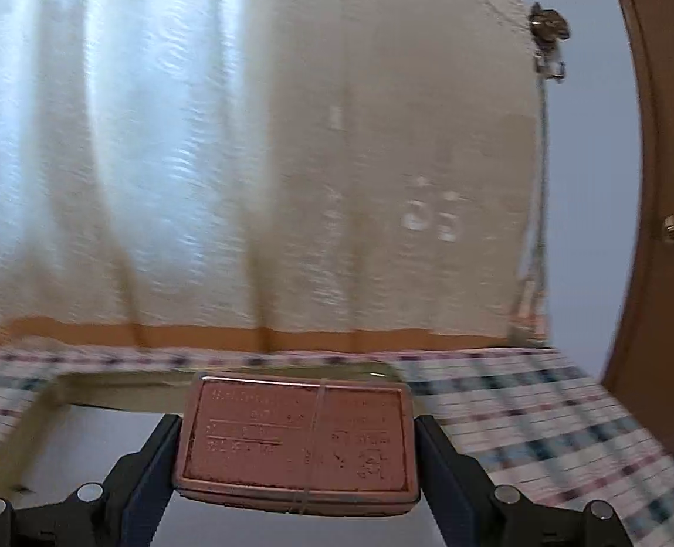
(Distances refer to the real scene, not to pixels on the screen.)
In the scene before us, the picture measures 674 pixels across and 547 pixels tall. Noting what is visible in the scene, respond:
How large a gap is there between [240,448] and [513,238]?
378mm

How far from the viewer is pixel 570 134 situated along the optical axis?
41.7 cm

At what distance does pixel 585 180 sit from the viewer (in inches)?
17.36

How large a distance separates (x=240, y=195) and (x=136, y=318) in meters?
0.187

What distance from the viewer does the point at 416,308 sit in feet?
1.285

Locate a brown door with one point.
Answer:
[673,183]

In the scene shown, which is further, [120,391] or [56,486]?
[120,391]

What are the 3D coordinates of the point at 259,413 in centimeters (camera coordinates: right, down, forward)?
(-2.3, 4.3, 10.3)

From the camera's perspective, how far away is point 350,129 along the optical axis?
32.2cm

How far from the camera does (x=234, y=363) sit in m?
0.361

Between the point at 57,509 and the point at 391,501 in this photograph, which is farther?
the point at 391,501

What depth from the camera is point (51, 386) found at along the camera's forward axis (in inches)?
8.30

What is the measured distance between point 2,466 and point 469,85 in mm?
503

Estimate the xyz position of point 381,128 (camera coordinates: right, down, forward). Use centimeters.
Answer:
(4.4, -13.8, 32.2)

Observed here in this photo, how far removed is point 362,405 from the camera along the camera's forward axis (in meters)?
0.109

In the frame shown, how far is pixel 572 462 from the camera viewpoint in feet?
0.741

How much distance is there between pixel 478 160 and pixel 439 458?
32.8 cm

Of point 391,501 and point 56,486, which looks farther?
point 56,486
